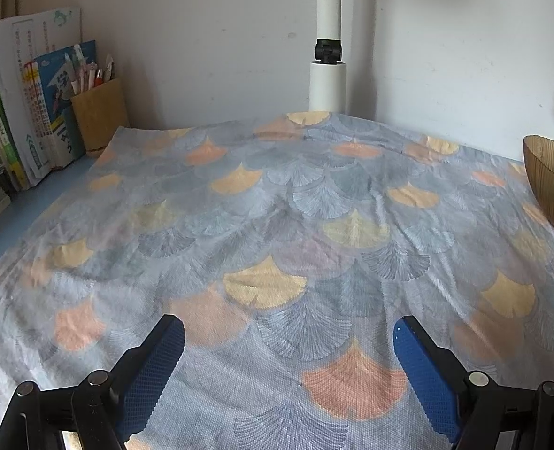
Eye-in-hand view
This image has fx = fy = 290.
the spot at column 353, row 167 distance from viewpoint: 29 centimetres
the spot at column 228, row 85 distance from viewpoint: 42 centimetres
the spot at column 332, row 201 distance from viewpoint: 26 centimetres
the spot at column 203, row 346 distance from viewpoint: 16 centimetres
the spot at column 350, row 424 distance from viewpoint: 11 centimetres
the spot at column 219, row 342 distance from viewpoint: 16 centimetres
